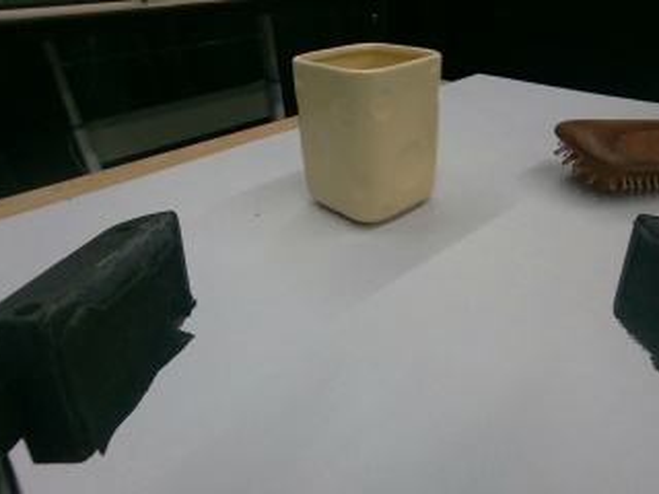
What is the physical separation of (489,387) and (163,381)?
0.503 feet

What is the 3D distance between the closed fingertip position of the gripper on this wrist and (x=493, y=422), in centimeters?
11.5

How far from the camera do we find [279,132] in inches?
22.63

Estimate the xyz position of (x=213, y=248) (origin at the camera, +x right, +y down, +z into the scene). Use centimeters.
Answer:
(-8.0, 0.1, 32.1)

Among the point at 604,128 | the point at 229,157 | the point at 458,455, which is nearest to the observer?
the point at 458,455

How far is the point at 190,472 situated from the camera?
0.180m

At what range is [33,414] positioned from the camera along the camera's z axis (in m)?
0.066

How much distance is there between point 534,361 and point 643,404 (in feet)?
0.158

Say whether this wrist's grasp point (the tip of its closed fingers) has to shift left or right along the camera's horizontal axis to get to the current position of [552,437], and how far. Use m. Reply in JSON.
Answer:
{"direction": "right", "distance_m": 0.072}

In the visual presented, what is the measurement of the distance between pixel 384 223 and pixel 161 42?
1.868m

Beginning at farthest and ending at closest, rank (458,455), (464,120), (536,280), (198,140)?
(198,140), (464,120), (536,280), (458,455)

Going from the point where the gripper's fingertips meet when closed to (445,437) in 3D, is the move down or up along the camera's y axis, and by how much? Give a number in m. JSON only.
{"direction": "down", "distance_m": 0.077}

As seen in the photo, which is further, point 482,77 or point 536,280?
point 482,77

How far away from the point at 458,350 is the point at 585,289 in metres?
0.096

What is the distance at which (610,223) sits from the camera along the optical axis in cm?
30.6

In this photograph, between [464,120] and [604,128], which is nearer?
[604,128]

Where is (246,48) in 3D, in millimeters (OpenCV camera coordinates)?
(-361, -872, 1997)

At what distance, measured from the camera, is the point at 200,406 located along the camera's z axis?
0.676 feet

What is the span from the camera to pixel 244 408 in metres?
0.203

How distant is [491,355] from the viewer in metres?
0.216

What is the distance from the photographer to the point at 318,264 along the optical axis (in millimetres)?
294

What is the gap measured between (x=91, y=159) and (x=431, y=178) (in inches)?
60.54

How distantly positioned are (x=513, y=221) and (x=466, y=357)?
0.473 ft

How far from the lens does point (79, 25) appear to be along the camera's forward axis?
965 millimetres

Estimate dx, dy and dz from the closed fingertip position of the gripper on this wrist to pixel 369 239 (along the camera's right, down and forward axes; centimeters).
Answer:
(0.8, -0.7, 20.3)

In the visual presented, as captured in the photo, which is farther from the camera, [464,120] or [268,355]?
[464,120]

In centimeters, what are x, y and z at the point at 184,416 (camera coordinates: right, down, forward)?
(-6.3, 7.5, 20.3)
